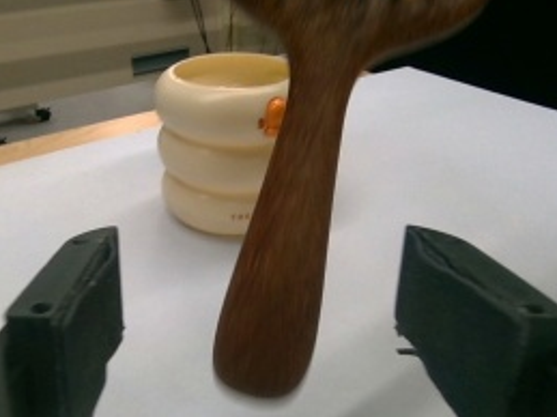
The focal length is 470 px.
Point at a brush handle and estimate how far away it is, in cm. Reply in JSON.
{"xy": [272, 302], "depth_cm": 13.2}
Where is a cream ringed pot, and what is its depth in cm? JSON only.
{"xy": [222, 91], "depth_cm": 26.2}
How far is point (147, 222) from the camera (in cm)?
33.3
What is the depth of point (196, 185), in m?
0.297
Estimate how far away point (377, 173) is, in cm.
38.6
